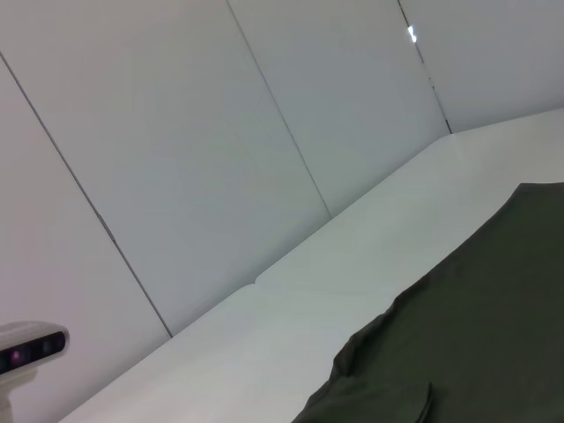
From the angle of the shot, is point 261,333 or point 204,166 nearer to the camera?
point 261,333

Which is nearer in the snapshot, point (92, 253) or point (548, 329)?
point (548, 329)

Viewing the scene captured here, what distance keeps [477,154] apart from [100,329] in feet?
2.303

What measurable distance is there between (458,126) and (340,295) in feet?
2.181

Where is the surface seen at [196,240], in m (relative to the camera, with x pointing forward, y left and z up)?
(0.908, 0.154, -0.045)

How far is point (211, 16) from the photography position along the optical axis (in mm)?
930

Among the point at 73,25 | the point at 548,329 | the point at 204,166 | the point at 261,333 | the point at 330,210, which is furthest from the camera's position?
the point at 330,210

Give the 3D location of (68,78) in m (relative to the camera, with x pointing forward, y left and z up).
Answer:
(0.801, 0.324, 0.201)

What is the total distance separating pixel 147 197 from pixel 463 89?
696mm

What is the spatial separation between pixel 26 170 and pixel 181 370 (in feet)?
1.176

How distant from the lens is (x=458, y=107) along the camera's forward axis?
46.06 inches

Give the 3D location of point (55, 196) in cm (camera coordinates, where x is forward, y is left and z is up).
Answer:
(78.8, 33.8, 2.6)

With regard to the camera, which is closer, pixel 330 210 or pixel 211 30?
pixel 211 30

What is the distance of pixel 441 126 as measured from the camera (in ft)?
4.002

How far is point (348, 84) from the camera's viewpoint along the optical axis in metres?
1.092

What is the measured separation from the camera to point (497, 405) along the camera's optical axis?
38.5 centimetres

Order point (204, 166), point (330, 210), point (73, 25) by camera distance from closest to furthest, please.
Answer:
1. point (73, 25)
2. point (204, 166)
3. point (330, 210)

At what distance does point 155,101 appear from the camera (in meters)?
0.875

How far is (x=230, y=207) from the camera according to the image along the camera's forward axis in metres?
0.948

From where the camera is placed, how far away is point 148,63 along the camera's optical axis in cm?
86.9

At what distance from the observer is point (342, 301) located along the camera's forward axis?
2.209ft

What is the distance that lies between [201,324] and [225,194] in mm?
234

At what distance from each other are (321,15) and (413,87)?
269mm
